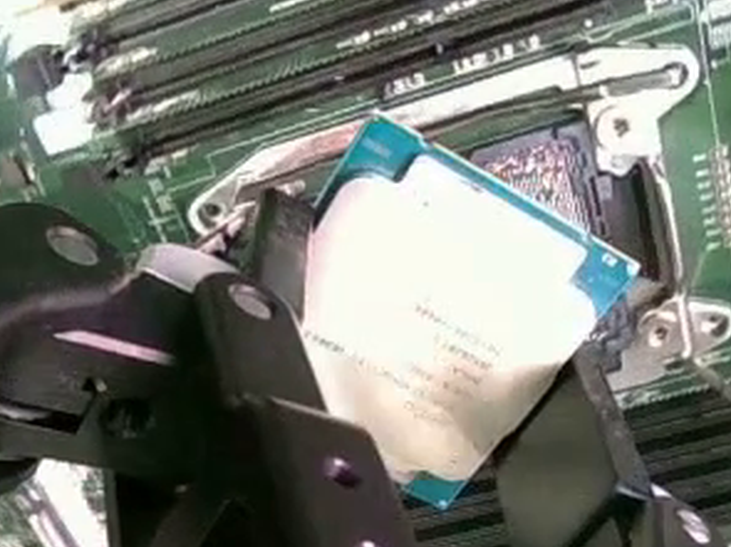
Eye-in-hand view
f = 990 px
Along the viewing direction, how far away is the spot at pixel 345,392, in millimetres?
154

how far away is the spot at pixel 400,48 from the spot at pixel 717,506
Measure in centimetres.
13.3

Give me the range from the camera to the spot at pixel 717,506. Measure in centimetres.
23.3

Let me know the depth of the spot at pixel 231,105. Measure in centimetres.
19.3

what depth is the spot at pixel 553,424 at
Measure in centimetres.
15.1

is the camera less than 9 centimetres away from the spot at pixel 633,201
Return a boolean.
False

